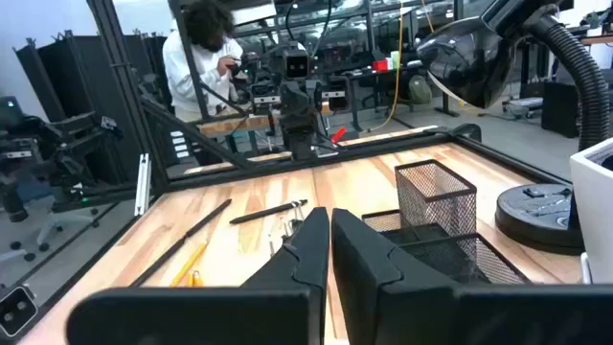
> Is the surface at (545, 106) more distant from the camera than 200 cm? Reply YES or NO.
YES.
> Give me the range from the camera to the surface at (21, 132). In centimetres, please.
66.4 cm.
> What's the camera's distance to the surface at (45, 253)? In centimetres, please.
235.8 cm.
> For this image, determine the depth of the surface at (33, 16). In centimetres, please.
326.7 cm.
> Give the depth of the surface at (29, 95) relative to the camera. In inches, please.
132.3 in.
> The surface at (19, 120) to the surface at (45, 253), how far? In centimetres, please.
230.7 cm.
